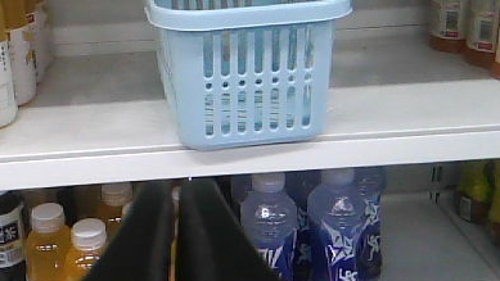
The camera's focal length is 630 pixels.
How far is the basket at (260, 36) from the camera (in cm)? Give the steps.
Actual size ≈ 17.1 cm
Edge pixels: (158, 46), (333, 29)
Size in pixels = sqrt((333 - 158)^2 + (46 - 29)^2) = 176 px
Distance from the camera = focal length * actual size / size in pixels = 630 * 17.1 / 176 = 61.2 cm
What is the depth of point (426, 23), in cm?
98.9
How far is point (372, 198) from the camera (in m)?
0.86
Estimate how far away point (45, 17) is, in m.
0.91
